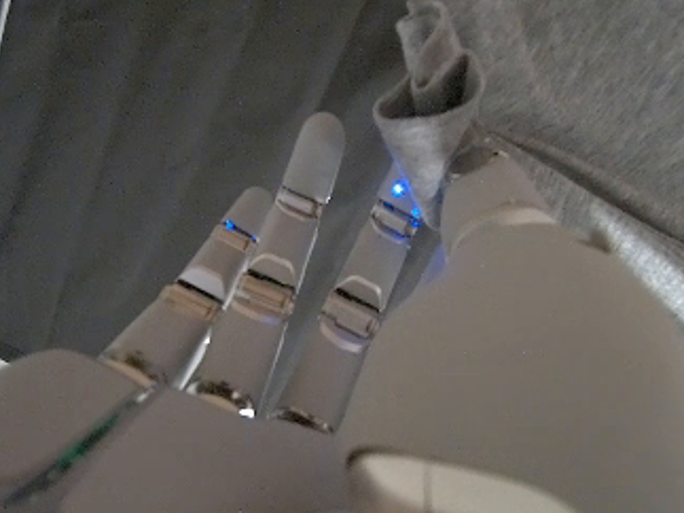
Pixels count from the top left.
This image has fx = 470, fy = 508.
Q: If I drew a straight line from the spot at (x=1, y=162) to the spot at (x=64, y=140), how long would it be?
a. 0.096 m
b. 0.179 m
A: a
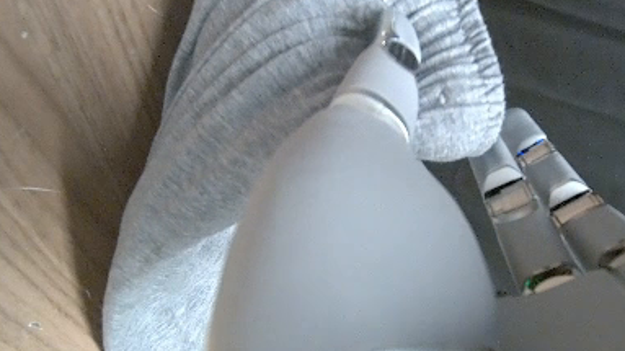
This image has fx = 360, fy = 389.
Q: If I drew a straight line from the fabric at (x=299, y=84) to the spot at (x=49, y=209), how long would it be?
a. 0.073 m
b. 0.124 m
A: b
